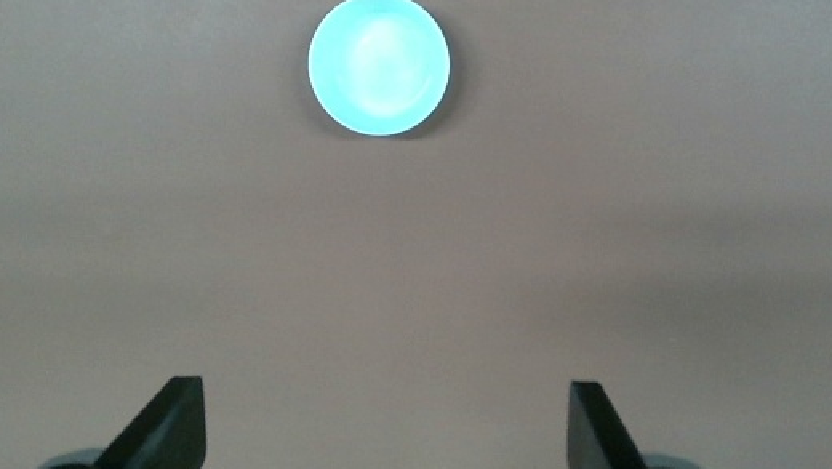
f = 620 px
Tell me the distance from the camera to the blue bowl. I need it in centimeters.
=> Somewhere near 55.9 cm.
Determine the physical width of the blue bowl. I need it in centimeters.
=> roughly 12.4 cm
